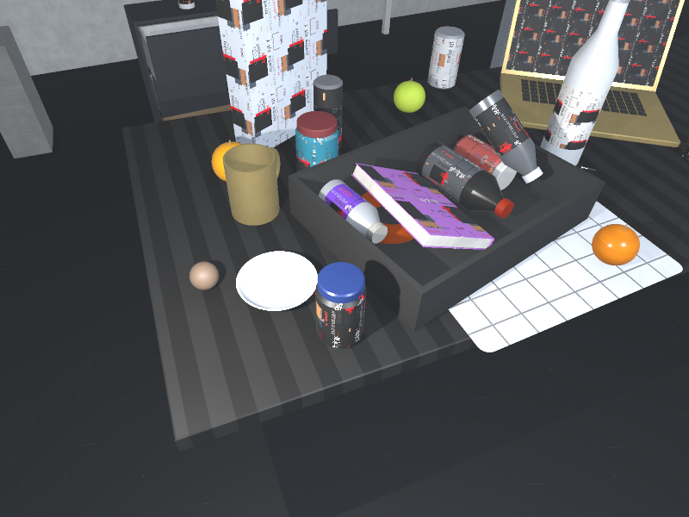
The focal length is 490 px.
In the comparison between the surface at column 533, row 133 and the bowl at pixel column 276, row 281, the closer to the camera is the bowl at pixel column 276, row 281.
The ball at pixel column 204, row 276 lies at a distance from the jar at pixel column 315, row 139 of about 30.4 centimeters.
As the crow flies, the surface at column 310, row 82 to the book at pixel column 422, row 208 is 40.4 centimeters.
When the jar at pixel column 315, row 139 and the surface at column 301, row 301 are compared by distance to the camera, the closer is the surface at column 301, row 301.
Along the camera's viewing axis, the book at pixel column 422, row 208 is 70.9 centimeters out.
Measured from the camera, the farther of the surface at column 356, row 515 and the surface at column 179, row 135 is the surface at column 356, row 515.
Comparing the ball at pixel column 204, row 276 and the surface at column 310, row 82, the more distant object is the surface at column 310, row 82.
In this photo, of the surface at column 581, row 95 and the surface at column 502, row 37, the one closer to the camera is the surface at column 581, row 95.
